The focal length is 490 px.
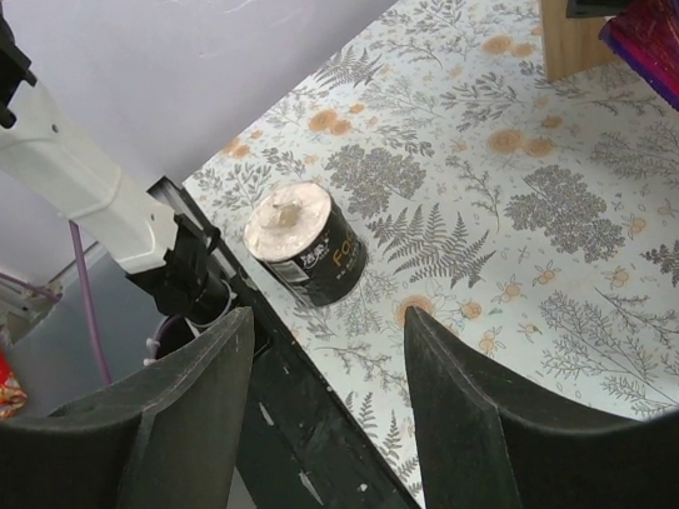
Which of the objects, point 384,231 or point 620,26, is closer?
point 620,26

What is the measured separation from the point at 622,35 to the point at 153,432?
1.001ft

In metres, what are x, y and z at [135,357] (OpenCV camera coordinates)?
(-0.266, 0.134, 0.634)

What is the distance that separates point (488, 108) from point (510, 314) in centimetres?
28.6

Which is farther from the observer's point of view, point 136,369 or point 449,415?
point 136,369

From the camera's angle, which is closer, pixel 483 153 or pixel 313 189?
pixel 313 189

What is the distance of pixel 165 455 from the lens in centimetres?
7.1

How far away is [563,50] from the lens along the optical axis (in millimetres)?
561

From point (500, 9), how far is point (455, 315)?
48.9 centimetres

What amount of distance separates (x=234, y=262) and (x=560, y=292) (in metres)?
0.399

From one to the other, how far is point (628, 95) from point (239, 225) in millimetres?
500

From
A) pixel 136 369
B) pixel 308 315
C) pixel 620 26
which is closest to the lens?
pixel 620 26

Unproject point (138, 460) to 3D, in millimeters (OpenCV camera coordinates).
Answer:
(-25, 26, 61)

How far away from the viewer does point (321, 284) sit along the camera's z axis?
1.706 feet

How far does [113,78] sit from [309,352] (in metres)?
0.486

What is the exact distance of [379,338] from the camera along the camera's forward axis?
50.7cm

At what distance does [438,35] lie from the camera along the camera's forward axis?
73.8 centimetres

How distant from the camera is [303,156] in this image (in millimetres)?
713

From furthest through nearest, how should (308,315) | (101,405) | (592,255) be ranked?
(308,315) → (592,255) → (101,405)

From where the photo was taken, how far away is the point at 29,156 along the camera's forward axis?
368mm

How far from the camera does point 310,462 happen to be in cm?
46.7

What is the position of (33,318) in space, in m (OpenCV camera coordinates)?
(-0.489, 0.102, 0.768)

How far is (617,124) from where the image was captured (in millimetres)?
531
